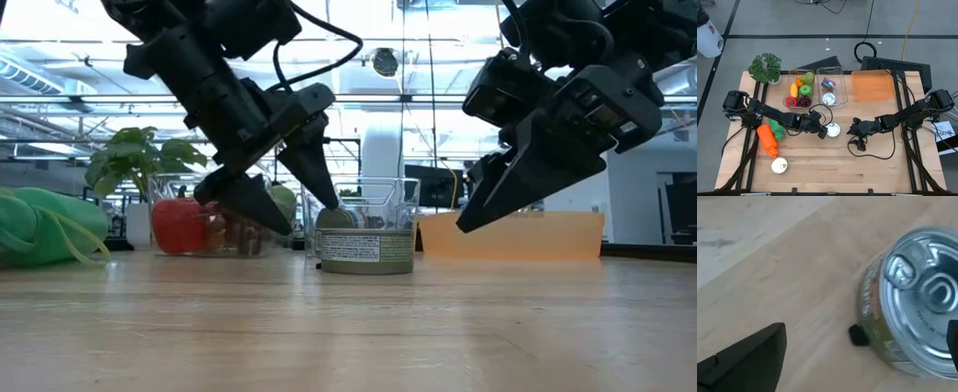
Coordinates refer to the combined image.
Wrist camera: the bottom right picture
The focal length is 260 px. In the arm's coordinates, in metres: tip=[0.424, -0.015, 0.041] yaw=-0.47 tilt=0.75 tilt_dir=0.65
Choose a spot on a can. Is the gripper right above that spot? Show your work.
Can: pixel (935, 323)
Spot straight below the gripper: (831, 340)
Offset right in the image ≈ 0.045 m
Offset up in the image ≈ 0.007 m
Image right, in the arm's axes = (cos(yaw), sin(yaw)) = (cos(-0.47), sin(-0.47)) = (0.892, -0.453)
Image up, in the arm's axes = (-sin(yaw), cos(yaw)) = (0.453, 0.892)
Move = offset right * image right + offset up * image up = 0.045 * (0.892, -0.453) + 0.007 * (0.453, 0.892) = (0.043, -0.014) m
Goal = tip + move = (0.424, -0.015) + (0.043, -0.014) = (0.467, -0.029) m
Length of the move = sqrt(0.043^2 + (-0.014)^2) = 0.045 m
Lined up (within 0.02 m)? 0.045 >= 0.02, so no
